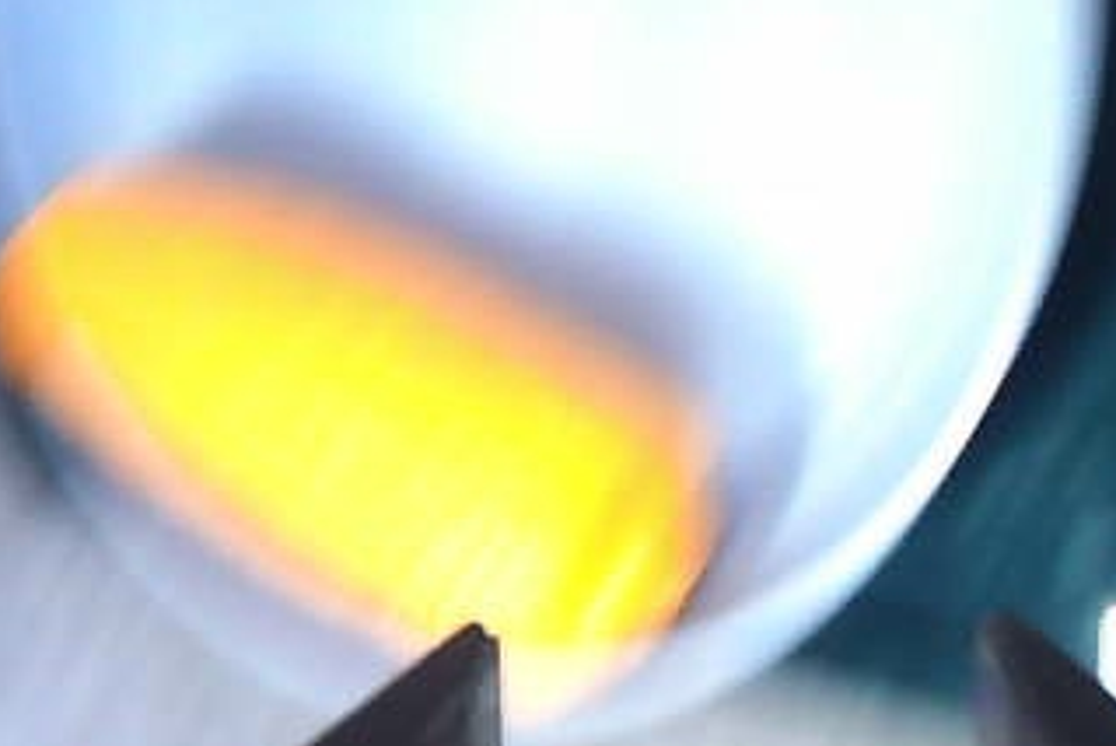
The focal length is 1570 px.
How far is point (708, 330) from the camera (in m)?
0.232
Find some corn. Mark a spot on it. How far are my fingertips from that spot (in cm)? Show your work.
Where the fingertips would meet: at (747, 668), depth ≈ 12.3 cm
Corn: at (358, 415), depth ≈ 22.0 cm
Ahead = object depth - fingertip depth = 22.0 - 12.3 = 9.7 cm
Right of the fingertips ≈ -5.3 cm
Down from the fingertips ≈ -1.2 cm
Total distance = √(ahead² + right² + down²) = √(9.7² + (-5.3)² + (-1.2)²) = 11.1 cm
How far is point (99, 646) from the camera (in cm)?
31.5
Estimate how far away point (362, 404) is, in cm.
22.0
